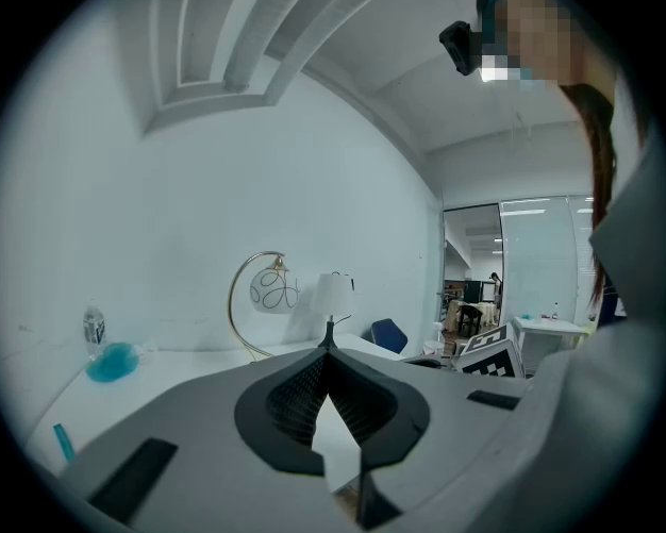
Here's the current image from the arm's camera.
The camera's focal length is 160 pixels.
(1) how far is it the surface at [417, 311] to the surface at [219, 157]
Reply in plain English.
Solution: It comes to 7.0 ft.
(2) Which is closer to the camera if you compare the surface at [417, 311] and the surface at [315, 186]? Reply in plain English.
Solution: The surface at [315, 186] is in front.
(3) how far is the surface at [456, 145] from the surface at [315, 186] in real life
Reply in plain English.
Solution: Somewhere around 9.6 ft.
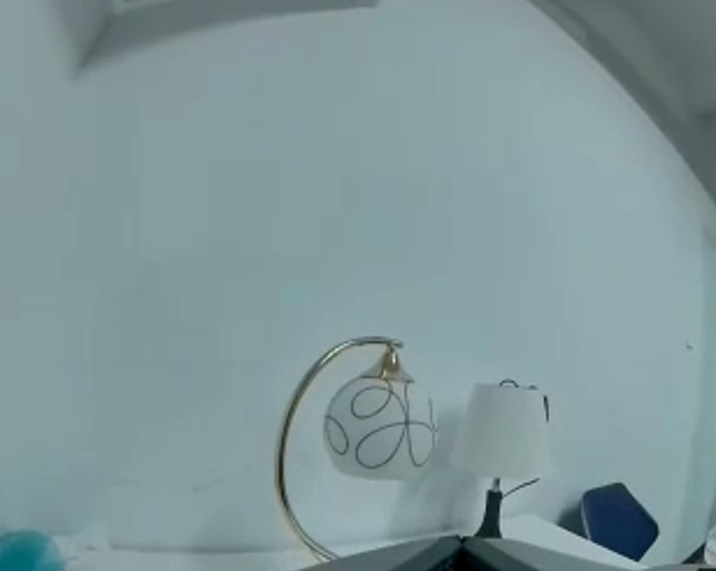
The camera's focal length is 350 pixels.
(4) how far is it the surface at [584, 463] to the surface at [356, 156]
Reply in plain English.
Solution: It comes to 3.6 ft.
(5) Which is closer to the camera if you compare the surface at [412, 395] and the surface at [642, 551]? Reply in plain English.
Solution: The surface at [412, 395] is in front.
(6) how far is the surface at [554, 490] from the surface at [412, 395] in real life
Reply in plain English.
Solution: Somewhere around 2.7 ft.
